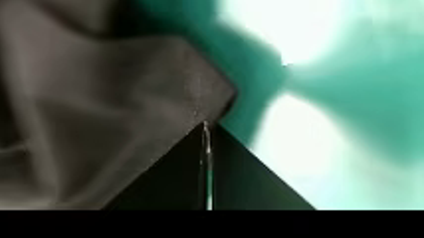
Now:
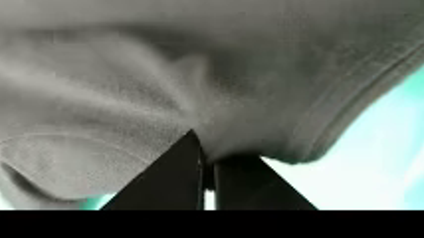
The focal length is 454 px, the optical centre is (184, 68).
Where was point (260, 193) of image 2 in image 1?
on the gripper
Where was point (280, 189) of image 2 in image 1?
on the gripper
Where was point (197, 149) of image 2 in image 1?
on the gripper
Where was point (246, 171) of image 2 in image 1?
on the gripper
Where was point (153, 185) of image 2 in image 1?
on the gripper
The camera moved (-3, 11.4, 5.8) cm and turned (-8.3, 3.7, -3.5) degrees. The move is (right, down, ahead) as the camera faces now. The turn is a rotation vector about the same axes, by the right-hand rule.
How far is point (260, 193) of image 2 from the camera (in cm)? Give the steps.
Same point in image 1: it moves with the camera, so can't triangulate
Depth ≈ 10.9 cm
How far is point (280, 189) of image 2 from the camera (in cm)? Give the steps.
Same point in image 1: it moves with the camera, so can't triangulate
Depth ≈ 11.1 cm
